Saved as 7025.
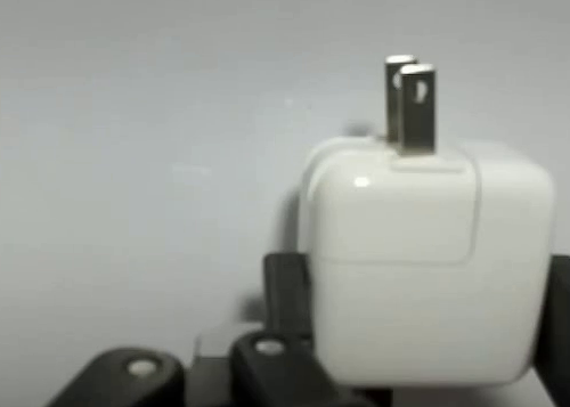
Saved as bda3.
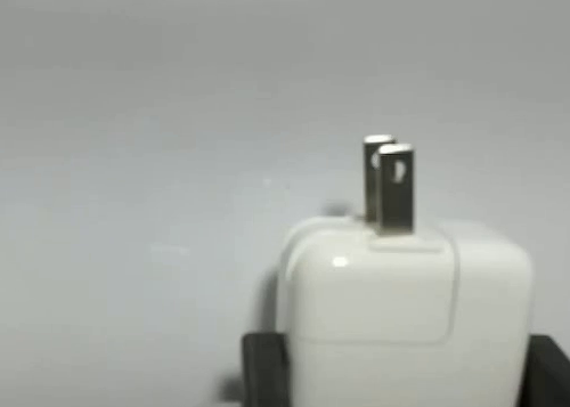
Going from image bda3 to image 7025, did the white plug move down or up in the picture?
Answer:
up
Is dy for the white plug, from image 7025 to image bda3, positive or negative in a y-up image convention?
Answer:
negative
